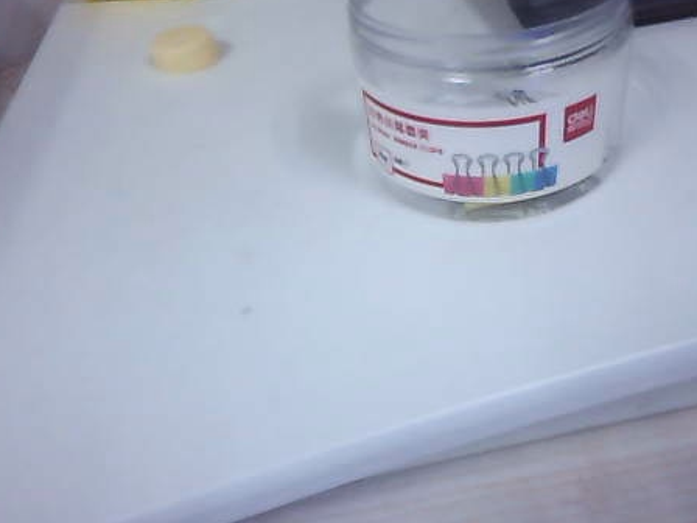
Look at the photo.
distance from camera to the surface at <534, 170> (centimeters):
23.6
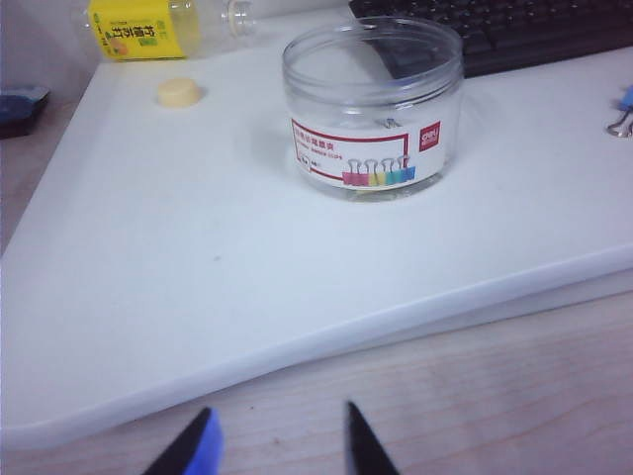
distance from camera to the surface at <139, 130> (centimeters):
35.0
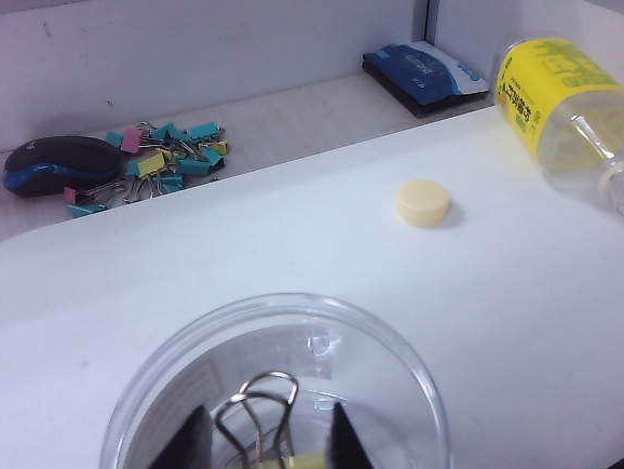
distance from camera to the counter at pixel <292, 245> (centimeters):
29.5
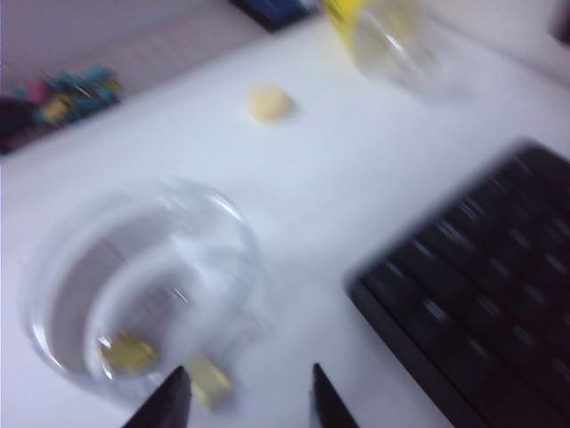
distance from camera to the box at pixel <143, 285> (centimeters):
24.0
